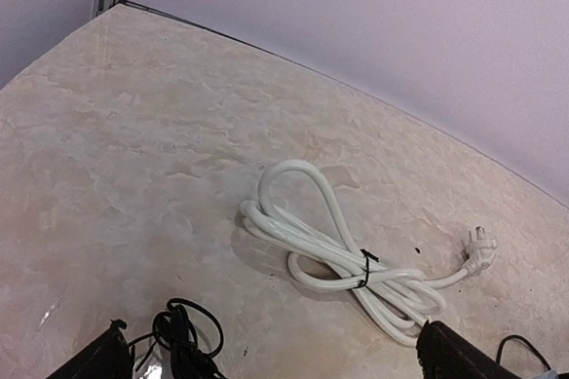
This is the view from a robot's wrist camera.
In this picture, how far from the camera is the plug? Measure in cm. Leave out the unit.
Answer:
29.9
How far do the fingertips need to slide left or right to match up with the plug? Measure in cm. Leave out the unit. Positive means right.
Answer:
21.2
